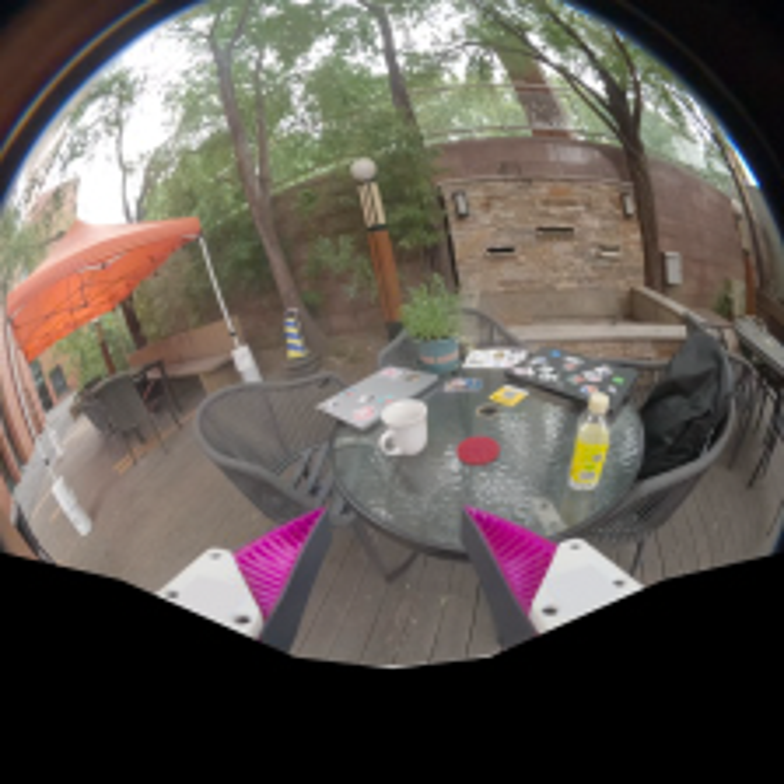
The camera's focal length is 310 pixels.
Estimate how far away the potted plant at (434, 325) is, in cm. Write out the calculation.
Physical size ≈ 16.4 cm
Opposite edges: (404, 325), (456, 325)
Size in pixels = 456 − 404 = 52 px
Depth = focal length × physical size ÷ size in pixels = 310 × 16.4 ÷ 52 = 97.8 cm
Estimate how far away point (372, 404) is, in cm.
84.1
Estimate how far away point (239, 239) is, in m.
2.916
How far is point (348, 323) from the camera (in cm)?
351.6
